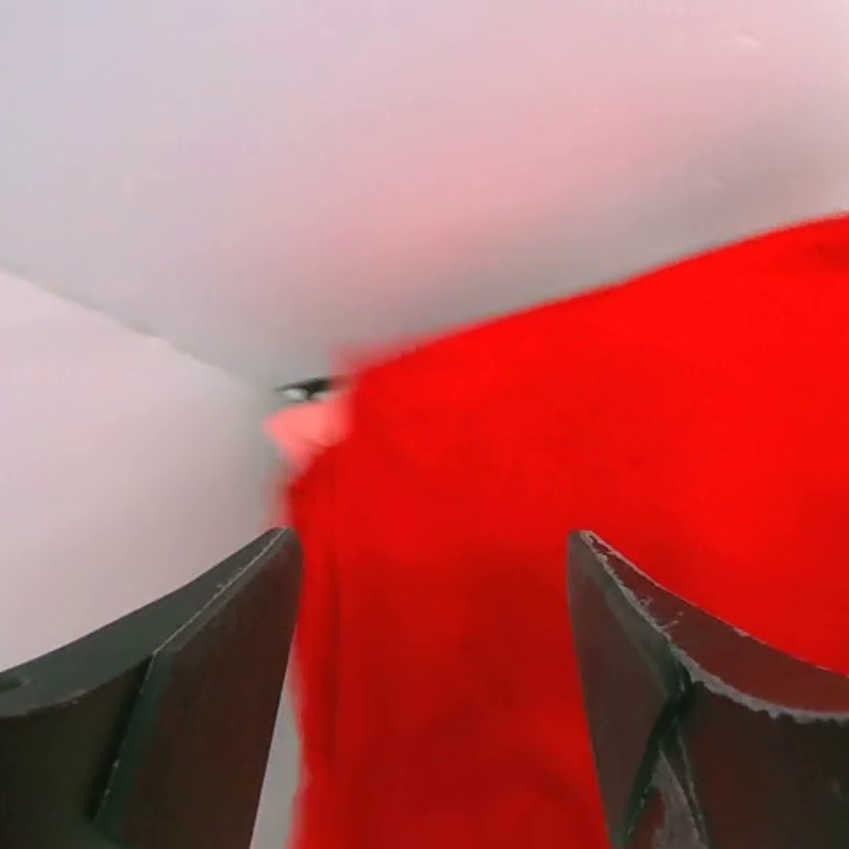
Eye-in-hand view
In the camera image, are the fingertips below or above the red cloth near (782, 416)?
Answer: The fingertips appear below the red cloth near (782, 416) in the camera image.
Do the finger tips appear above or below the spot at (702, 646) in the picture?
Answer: The finger tips appear above the spot at (702, 646) in the picture.
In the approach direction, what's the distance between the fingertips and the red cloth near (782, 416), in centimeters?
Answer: About 7.2cm along the axis.
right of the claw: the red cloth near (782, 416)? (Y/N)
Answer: Y
